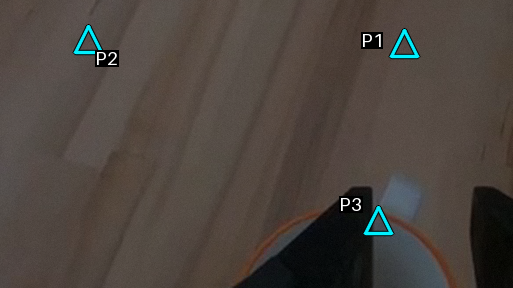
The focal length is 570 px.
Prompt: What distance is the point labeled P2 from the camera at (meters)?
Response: 0.370m.

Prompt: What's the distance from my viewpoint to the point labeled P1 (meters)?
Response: 0.375m.

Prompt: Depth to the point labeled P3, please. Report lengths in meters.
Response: 0.221m.

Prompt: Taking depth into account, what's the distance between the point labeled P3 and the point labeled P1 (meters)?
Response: 0.191m.

